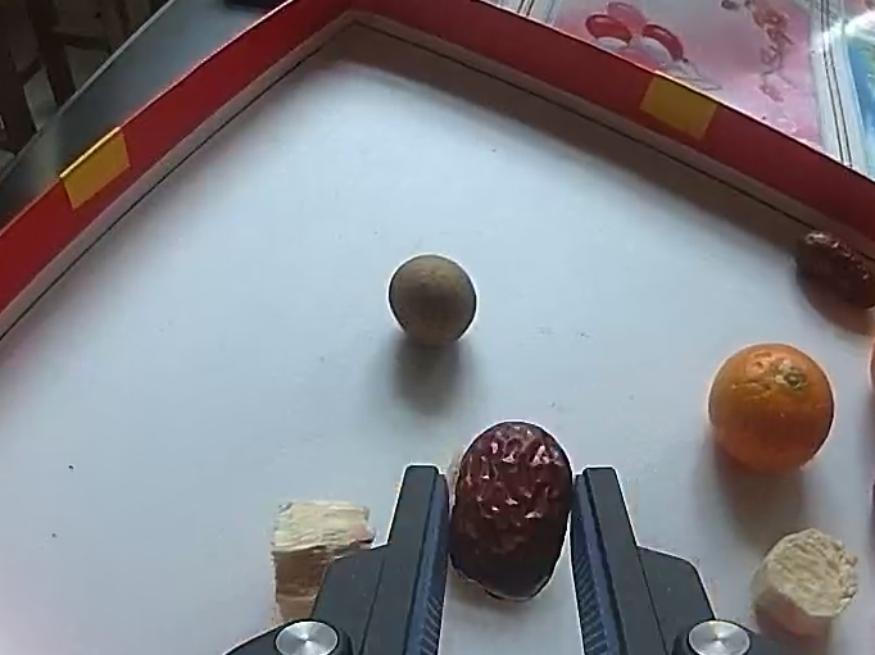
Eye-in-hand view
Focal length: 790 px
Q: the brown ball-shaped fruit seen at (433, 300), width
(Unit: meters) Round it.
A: Just about 0.02 meters.
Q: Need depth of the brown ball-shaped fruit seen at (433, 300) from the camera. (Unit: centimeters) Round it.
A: That's 20 centimeters.
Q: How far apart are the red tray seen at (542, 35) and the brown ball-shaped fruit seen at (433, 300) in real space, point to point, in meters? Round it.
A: 0.12 meters or so.
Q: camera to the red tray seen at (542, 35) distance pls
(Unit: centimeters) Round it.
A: The camera is 27 centimeters from the red tray seen at (542, 35).
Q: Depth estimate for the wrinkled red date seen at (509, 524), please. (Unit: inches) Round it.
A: Roughly 5 inches from the viewpoint.
